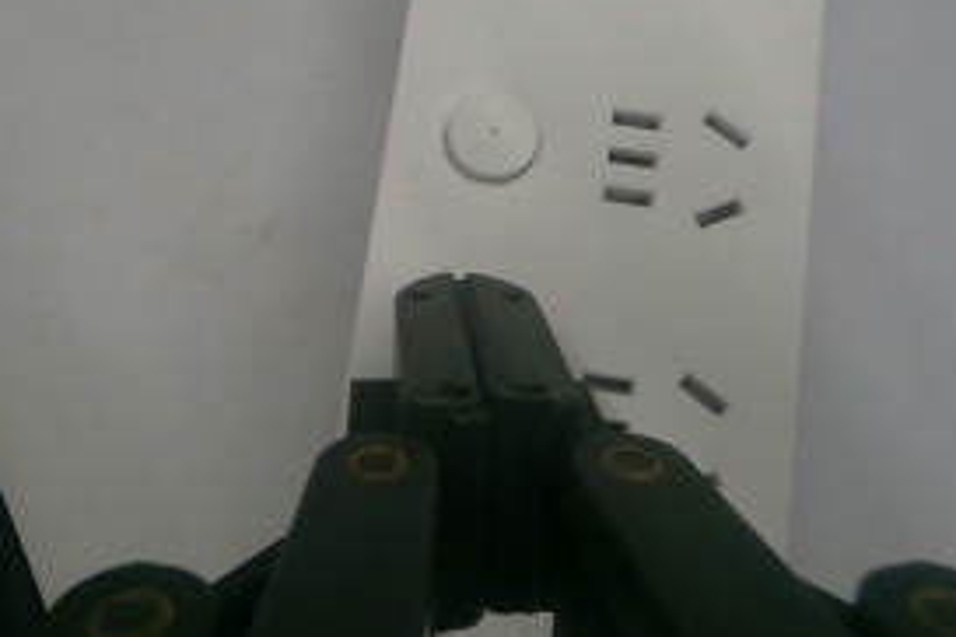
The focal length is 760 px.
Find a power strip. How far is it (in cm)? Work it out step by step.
Pixel: (604, 127)
Edges: (384, 182), (807, 210)
Span in pixels = √((807 − 384)² + (210 − 182)²) = 424 px
True span ≈ 6.6 cm
Depth = focal length × true span ÷ span in pixels = 760 × 6.6 ÷ 424 = 11.8 cm
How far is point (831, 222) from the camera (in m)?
0.150
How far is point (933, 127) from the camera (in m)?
0.154
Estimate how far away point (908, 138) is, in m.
0.153
